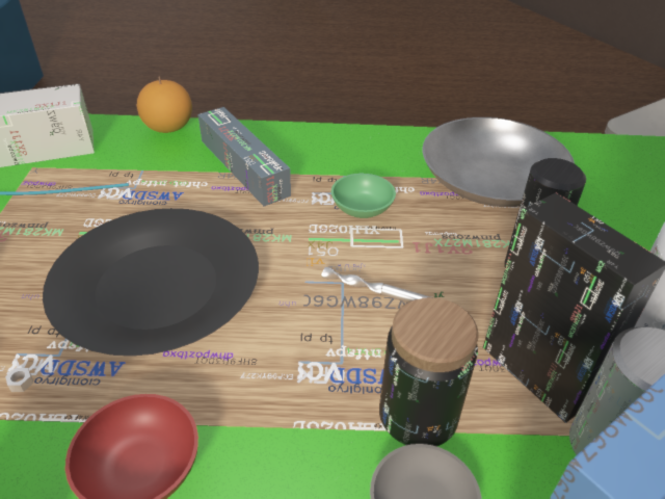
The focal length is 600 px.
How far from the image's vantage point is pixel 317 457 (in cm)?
50.3

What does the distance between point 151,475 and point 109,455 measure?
1.62 inches

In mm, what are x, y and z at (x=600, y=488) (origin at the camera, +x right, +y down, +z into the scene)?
(127, 114, 287)

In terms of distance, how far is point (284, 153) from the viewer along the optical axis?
0.85 metres

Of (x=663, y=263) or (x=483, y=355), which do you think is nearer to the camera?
(x=663, y=263)

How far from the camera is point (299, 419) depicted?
529 mm

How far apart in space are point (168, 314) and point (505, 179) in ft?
1.53

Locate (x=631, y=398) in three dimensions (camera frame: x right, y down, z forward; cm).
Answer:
(21.2, 10.6, 42.8)

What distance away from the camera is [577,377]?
496 millimetres

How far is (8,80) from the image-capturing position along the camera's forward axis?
2.13m

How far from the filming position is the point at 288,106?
2228 millimetres

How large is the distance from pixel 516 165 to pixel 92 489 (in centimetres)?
63.9

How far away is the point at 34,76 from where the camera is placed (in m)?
2.31

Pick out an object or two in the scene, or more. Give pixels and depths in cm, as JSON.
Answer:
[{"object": "bowl", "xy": [488, 158], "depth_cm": 83.6}, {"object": "box", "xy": [566, 300], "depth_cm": 47.3}, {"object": "nut", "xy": [21, 384], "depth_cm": 54.0}]

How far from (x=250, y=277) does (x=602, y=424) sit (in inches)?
13.97

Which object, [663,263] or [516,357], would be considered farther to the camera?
[516,357]

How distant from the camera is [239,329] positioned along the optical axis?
0.60m

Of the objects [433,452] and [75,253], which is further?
[75,253]
